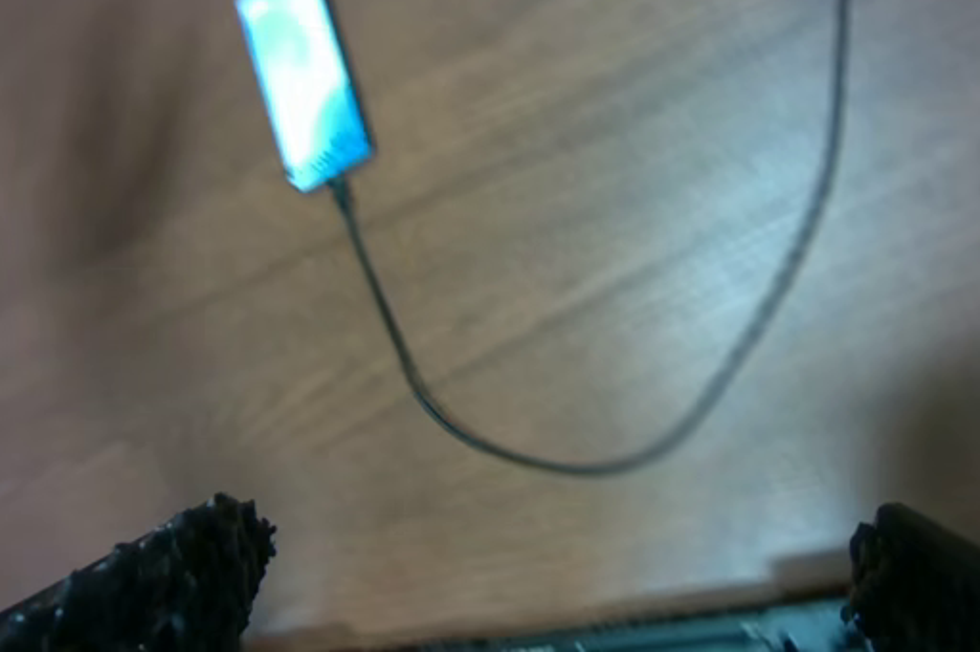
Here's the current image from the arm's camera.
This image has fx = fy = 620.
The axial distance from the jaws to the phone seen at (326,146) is 373 millimetres.
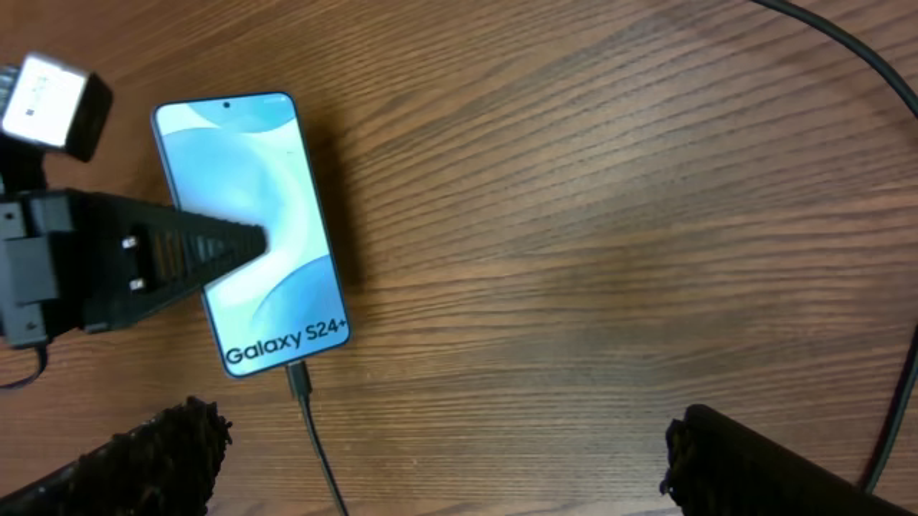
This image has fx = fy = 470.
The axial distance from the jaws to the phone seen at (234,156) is 186 millimetres.
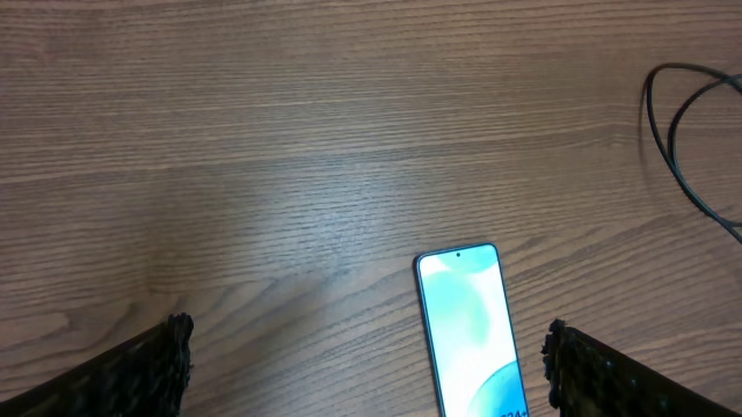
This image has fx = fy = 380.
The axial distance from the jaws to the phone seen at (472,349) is 154 millimetres.
